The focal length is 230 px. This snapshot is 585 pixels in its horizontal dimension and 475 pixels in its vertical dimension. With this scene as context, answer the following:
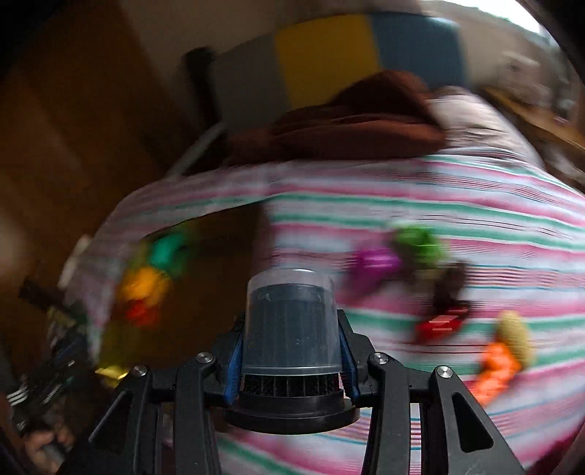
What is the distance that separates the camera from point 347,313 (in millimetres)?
243

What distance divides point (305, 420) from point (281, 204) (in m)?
0.35

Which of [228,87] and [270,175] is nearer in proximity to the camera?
[270,175]

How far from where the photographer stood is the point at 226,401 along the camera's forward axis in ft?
0.22

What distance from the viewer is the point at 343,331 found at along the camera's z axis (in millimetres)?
100

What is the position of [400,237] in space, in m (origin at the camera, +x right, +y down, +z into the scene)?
(0.139, -0.026, 0.263)

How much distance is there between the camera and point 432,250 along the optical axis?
23.6cm

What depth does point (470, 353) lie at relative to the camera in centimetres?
16.7

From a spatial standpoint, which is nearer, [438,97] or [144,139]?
[438,97]

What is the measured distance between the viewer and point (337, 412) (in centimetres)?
6.9

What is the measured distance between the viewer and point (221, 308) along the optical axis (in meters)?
0.29

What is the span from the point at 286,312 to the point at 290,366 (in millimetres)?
23

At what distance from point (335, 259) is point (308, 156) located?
281 millimetres

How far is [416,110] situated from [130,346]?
730 millimetres

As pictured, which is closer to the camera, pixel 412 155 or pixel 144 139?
pixel 412 155

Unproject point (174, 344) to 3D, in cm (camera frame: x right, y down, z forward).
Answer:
(-17.1, 12.6, 28.3)

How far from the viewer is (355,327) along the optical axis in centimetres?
23.0
